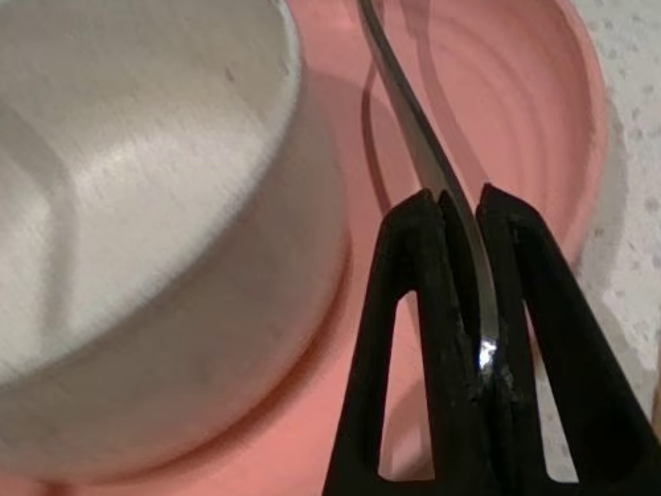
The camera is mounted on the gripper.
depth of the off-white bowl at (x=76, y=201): 9 in
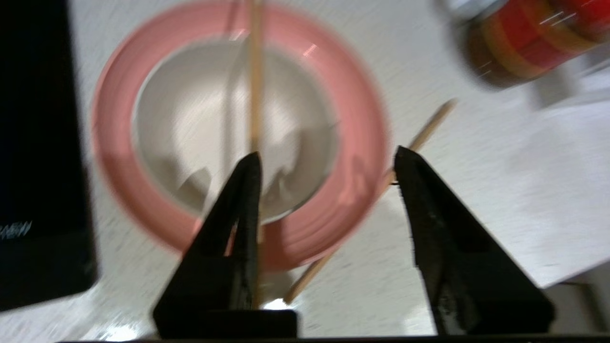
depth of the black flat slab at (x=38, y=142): 8 in
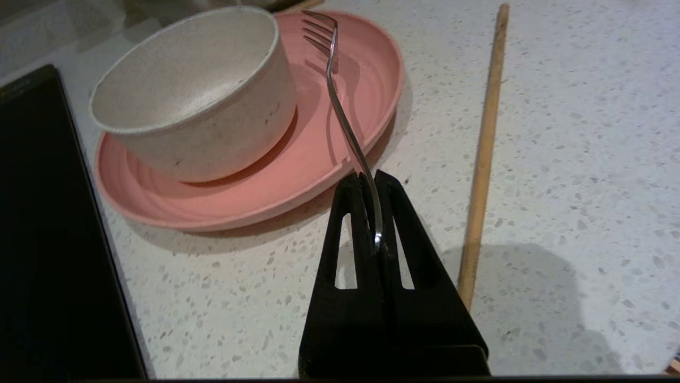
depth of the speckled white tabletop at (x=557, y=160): 7 in
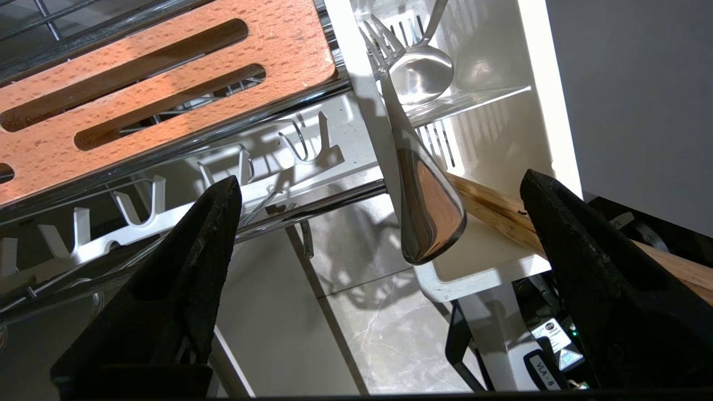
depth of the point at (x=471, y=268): 6 in
